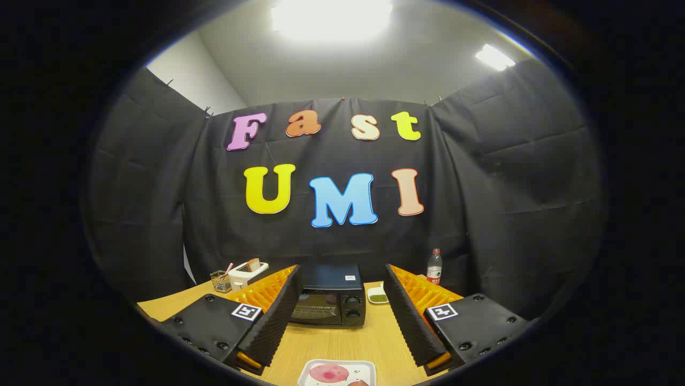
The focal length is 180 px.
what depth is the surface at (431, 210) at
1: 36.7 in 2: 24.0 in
1

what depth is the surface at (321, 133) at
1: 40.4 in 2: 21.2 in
1

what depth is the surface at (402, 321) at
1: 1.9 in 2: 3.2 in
2

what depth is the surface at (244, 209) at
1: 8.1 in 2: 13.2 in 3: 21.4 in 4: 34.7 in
4

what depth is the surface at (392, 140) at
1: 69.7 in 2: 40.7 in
2

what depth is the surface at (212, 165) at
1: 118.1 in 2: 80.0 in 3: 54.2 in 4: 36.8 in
4

